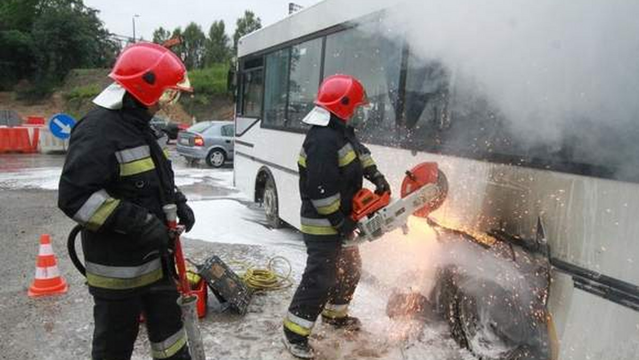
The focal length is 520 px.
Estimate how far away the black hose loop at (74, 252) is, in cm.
294.7
